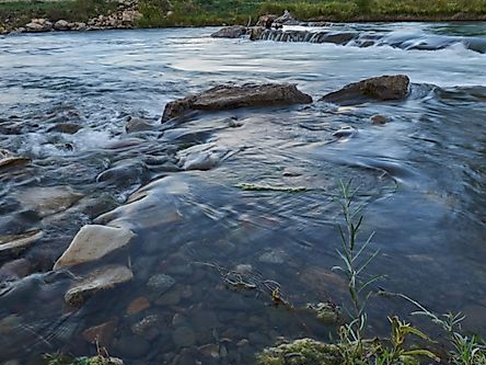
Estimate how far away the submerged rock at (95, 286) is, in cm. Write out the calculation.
Opposite edges: (64, 300), (131, 269)
Physical size ≈ 38.8 cm
Apparent size = sqrt((131 - 64)^2 + (300 - 269)^2) = 74 px
Focal length ≈ 460 px
Depth = focal length * physical size / apparent size = 460 * 38.8 / 74 = 241.2 cm
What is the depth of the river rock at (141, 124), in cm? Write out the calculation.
Opposite edges: (125, 129), (153, 126)
Physical size ≈ 38.1 cm
Apparent size = sqrt((153 - 125)^2 + (129 - 126)^2) = 28 px
Depth = focal length * physical size / apparent size = 460 * 38.1 / 28 = 625.9 cm
